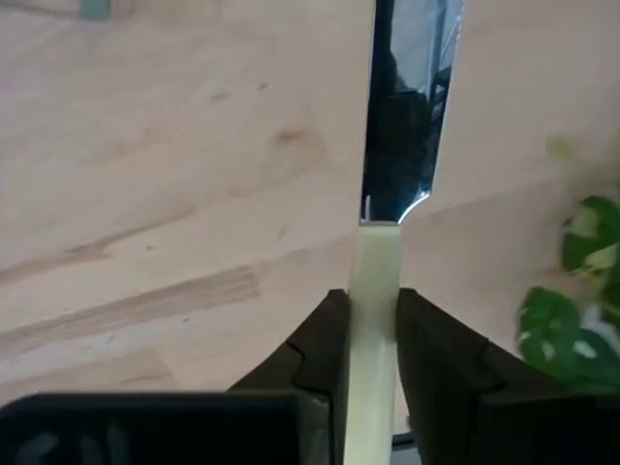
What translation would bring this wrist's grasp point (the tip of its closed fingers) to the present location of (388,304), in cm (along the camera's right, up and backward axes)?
(0.3, 0.2, 0.9)

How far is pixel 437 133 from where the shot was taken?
0.289 feet

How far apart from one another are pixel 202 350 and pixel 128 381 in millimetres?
77

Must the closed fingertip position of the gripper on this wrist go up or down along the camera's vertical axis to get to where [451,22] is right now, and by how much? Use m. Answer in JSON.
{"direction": "up", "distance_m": 0.060}

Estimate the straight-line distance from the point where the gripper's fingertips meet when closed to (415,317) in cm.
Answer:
2.4

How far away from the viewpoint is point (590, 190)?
0.247m

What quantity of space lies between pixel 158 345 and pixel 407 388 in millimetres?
288

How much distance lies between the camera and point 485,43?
222mm

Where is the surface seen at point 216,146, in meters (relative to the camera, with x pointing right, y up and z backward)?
(-0.058, 0.054, -0.263)

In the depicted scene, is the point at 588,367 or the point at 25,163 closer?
the point at 588,367

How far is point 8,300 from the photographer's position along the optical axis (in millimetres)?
330

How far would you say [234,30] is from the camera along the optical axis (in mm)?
235

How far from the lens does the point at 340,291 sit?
0.104 metres

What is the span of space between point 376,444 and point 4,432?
0.097 metres

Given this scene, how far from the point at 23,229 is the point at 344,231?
228mm

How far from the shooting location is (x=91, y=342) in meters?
0.339

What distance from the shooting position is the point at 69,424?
0.117 ft

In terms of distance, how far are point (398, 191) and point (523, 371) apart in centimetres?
4.6

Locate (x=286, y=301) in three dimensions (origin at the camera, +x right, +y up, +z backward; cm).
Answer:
(-1.7, -5.0, -30.4)

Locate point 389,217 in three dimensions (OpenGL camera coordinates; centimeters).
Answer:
(1.9, 0.3, -9.6)

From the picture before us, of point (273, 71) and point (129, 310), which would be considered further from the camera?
point (129, 310)

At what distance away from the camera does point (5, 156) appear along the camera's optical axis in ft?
0.923

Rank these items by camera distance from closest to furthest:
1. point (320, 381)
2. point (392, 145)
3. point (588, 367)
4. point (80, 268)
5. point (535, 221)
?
point (320, 381)
point (392, 145)
point (588, 367)
point (535, 221)
point (80, 268)

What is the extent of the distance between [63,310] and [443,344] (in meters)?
0.337

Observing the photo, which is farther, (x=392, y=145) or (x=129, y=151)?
(x=129, y=151)

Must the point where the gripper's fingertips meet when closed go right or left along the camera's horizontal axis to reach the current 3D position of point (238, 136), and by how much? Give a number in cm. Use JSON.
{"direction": "left", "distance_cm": 5.9}

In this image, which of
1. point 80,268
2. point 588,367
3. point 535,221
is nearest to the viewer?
point 588,367
